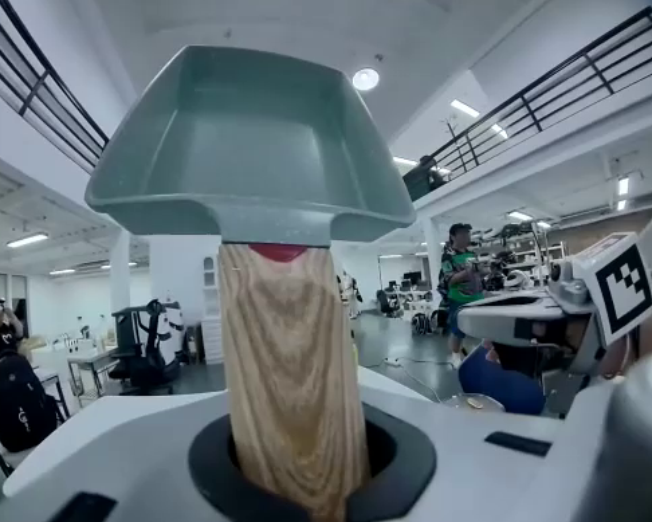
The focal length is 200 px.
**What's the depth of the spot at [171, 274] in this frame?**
approx. 3.05 m

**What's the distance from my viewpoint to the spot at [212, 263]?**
approx. 3.29 m

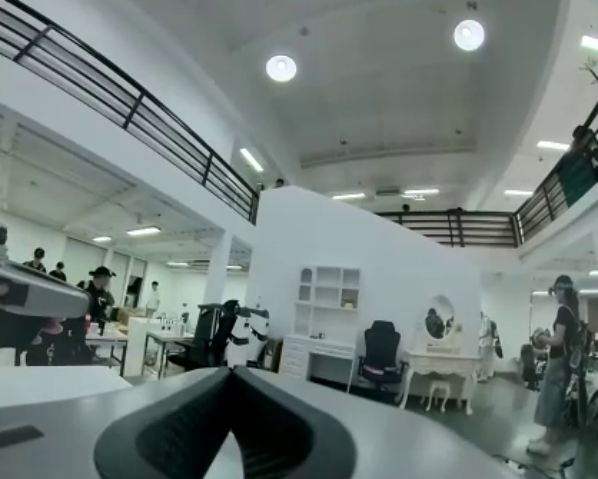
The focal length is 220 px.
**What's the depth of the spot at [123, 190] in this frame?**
approx. 2.69 m

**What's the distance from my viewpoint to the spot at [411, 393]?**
approx. 2.70 m

